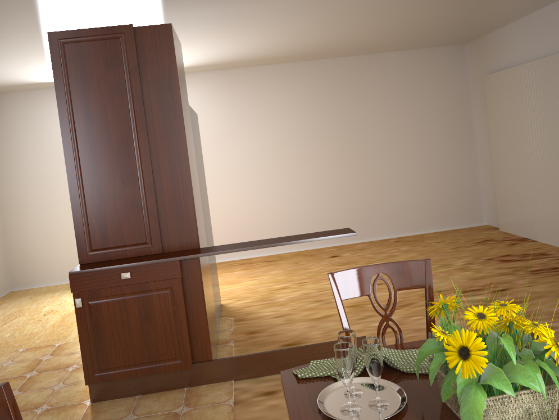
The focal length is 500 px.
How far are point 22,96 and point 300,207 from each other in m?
3.76

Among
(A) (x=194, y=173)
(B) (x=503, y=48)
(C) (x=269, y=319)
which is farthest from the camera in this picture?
(B) (x=503, y=48)

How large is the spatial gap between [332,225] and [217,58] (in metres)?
2.62

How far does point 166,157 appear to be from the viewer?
3029 mm

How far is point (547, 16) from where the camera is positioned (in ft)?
15.9

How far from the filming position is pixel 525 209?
5697mm

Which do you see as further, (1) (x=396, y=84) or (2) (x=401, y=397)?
(1) (x=396, y=84)

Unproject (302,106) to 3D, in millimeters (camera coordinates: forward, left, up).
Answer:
(6396, -301, 1348)

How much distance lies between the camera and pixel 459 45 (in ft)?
21.3

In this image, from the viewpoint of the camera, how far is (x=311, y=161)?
649 cm

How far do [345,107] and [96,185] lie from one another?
164 inches

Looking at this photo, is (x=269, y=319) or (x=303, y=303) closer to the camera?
(x=269, y=319)

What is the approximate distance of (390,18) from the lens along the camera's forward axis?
455cm

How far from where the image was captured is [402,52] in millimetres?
6441

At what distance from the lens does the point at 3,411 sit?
1.03 meters

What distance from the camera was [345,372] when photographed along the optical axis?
1.11m

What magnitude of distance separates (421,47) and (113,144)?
188 inches

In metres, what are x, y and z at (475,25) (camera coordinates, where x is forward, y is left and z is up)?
(5.33, -2.16, 2.03)

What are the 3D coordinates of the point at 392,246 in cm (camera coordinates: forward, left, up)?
(617, -139, -44)

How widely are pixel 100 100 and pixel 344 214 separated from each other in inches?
166

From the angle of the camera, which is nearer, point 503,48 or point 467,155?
point 503,48

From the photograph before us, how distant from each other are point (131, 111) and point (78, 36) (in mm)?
533

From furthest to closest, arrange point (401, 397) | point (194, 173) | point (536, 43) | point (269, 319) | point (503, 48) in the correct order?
point (503, 48), point (536, 43), point (269, 319), point (194, 173), point (401, 397)
